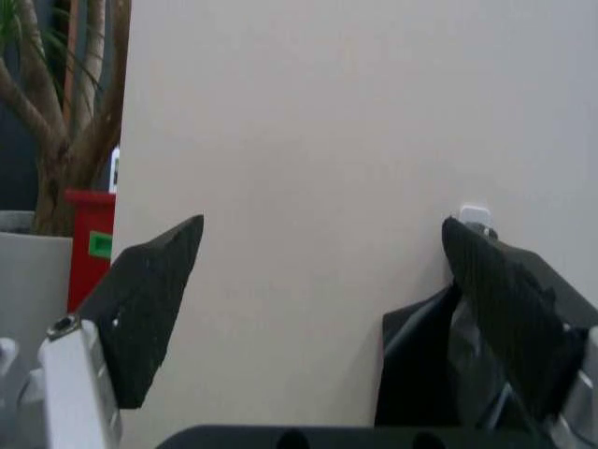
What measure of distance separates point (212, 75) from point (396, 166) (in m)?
0.32

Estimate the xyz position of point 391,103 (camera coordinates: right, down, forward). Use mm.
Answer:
(154, -153, 500)

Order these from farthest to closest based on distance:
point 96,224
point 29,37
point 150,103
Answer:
point 29,37 > point 96,224 > point 150,103

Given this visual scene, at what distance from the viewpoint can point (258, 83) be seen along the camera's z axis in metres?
0.50

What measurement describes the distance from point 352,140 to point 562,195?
0.36 meters

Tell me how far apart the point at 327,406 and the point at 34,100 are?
0.94m

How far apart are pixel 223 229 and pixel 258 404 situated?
0.744 feet

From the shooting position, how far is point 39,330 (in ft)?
2.20

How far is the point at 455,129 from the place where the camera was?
50.1 cm

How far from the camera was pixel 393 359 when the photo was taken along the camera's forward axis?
45.2cm

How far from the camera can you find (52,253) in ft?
2.22

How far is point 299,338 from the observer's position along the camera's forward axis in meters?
0.51

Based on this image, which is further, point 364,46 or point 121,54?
point 121,54

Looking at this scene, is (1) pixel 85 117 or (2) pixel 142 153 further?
(1) pixel 85 117

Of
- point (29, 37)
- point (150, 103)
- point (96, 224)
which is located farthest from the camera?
point (29, 37)

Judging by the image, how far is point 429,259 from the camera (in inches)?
19.83

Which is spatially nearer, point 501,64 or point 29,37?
point 501,64

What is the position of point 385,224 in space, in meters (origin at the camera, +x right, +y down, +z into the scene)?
(0.145, -0.004, 0.503)

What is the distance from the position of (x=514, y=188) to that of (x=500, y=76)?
14.2 cm

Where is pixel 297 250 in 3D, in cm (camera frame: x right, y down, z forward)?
(0.0, 2.9, 50.3)

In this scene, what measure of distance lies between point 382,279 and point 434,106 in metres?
0.23

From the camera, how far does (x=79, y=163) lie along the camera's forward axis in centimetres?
80.2

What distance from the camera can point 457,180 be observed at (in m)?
0.50
